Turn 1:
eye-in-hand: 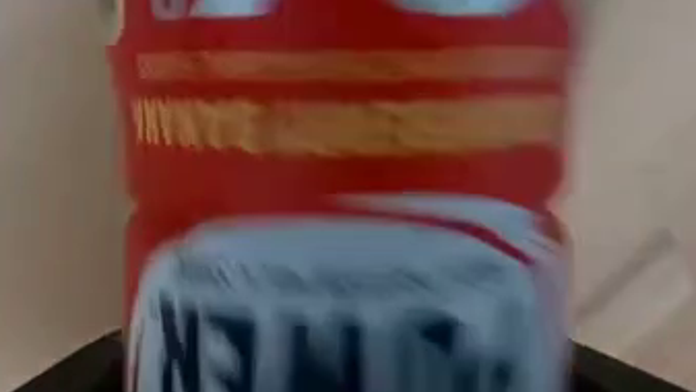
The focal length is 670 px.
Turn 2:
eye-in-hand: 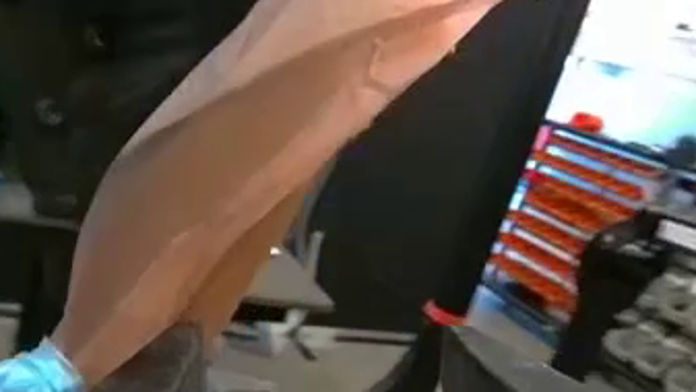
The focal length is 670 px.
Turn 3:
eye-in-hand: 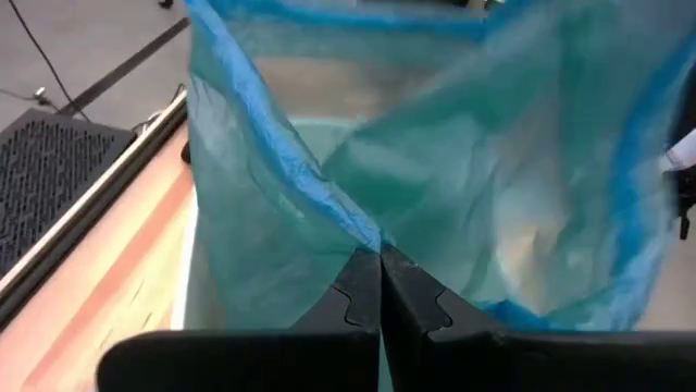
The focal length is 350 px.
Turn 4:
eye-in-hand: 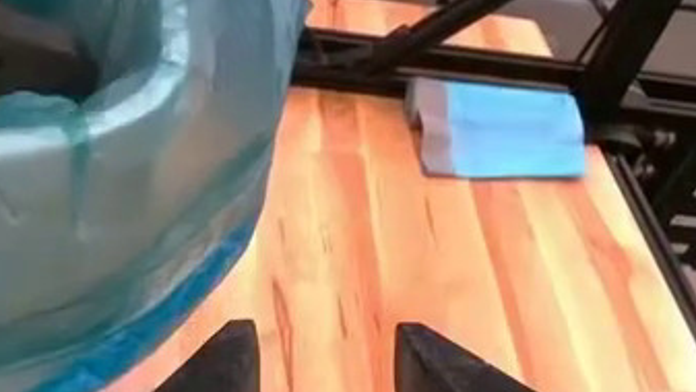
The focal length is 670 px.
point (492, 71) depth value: 693 mm
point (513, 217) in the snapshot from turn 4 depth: 556 mm
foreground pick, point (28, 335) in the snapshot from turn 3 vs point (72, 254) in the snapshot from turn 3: point (28, 335) in the snapshot from turn 3
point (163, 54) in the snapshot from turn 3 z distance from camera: 2043 mm
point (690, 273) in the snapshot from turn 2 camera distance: 681 mm
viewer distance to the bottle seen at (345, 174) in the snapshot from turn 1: 66 mm
